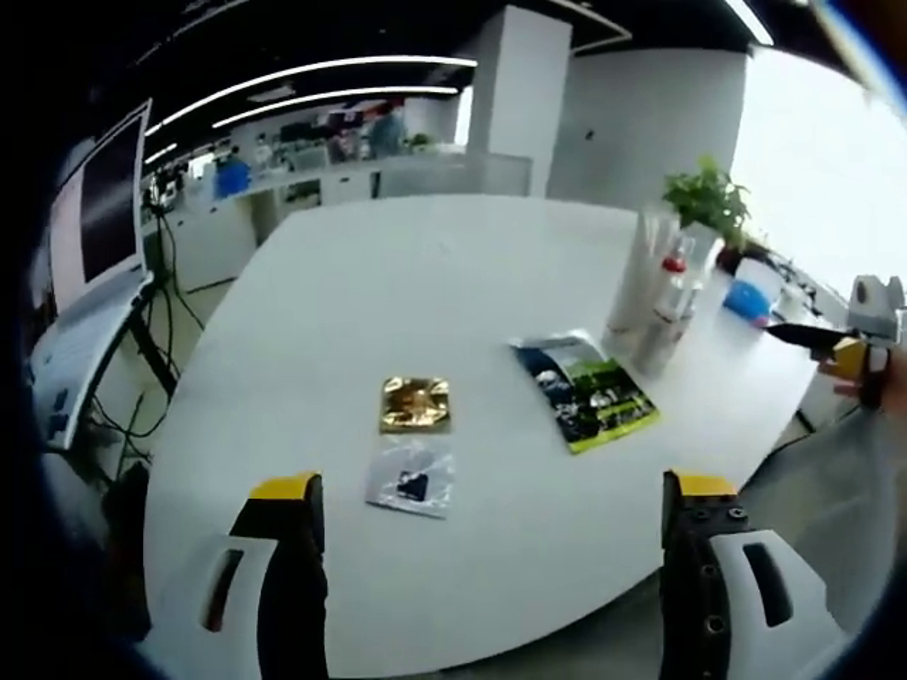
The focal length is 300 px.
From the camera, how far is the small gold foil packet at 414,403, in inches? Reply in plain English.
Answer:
The estimated depth of the small gold foil packet at 414,403 from the camera is 10.6in.
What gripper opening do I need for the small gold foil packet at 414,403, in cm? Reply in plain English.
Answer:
To grasp the small gold foil packet at 414,403, the gripper must open about 6.2cm.
